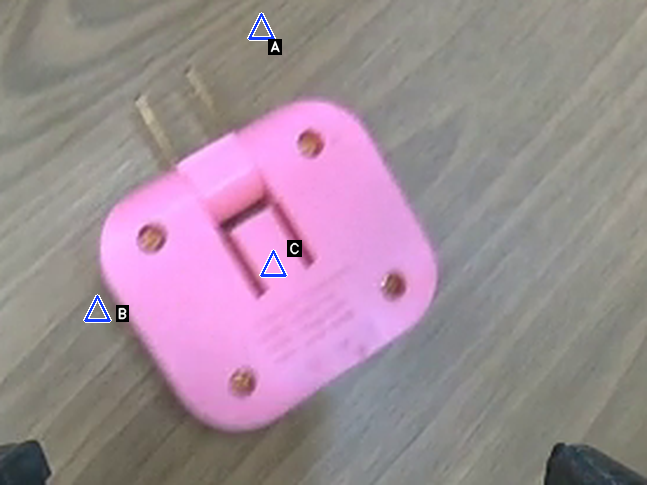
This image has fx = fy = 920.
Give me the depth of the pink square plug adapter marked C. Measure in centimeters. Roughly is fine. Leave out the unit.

20

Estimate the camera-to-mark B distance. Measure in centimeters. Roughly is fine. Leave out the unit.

20

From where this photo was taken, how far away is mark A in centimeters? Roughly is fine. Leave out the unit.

22

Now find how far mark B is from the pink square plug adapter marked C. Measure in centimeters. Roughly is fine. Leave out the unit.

4

